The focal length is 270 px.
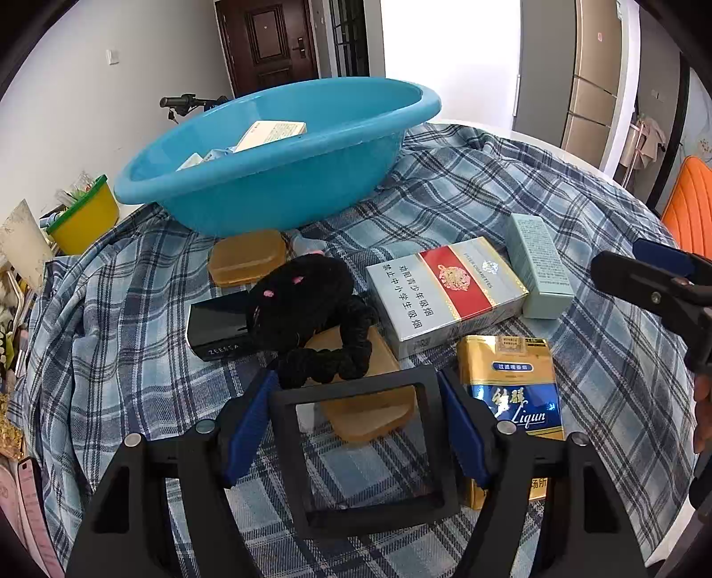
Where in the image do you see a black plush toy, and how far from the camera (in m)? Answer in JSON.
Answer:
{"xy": [307, 307], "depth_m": 0.136}

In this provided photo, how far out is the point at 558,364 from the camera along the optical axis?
0.443 feet

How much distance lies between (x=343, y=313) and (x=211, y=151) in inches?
8.16

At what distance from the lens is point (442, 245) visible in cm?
20.5

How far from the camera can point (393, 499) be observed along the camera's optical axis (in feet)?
0.342

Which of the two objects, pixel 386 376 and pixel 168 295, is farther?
pixel 168 295

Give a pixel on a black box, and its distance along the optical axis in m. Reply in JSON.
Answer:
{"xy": [218, 329], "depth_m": 0.137}

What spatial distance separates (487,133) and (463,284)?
1.007 ft

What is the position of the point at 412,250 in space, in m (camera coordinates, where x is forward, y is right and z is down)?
(0.192, 0.041, -0.036)

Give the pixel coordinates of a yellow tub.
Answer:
[85,218]

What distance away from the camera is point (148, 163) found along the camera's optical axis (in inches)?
8.81

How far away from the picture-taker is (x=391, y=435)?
0.125 meters

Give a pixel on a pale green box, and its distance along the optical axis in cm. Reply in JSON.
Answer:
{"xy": [539, 267], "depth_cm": 14.4}

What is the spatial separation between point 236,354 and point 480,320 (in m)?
0.146

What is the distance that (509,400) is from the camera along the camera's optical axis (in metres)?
0.110

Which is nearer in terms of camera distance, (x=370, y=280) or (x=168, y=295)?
(x=370, y=280)

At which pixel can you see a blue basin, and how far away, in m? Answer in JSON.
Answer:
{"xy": [276, 178], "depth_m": 0.156}

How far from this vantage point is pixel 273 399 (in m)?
0.101

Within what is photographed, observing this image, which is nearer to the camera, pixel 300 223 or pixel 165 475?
pixel 165 475

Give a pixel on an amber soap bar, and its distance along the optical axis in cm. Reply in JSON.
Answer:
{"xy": [365, 414], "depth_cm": 11.9}

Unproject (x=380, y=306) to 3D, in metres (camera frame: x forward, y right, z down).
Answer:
(0.154, 0.014, 0.003)

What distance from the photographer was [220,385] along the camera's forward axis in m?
0.147

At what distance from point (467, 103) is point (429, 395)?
1.869 meters
